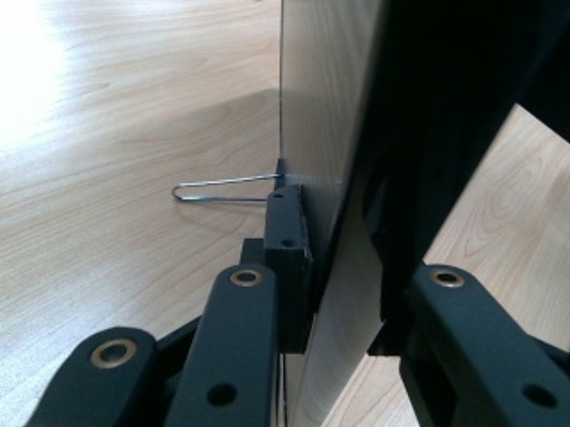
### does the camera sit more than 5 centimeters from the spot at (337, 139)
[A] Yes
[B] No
A

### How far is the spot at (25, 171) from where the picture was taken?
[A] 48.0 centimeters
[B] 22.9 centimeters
B

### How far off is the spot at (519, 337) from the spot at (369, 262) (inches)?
1.0 inches

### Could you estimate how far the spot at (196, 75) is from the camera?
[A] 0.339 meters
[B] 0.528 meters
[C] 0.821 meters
A

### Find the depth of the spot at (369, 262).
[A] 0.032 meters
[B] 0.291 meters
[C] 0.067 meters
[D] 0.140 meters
C

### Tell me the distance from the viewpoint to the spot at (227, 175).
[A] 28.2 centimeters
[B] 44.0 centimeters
A

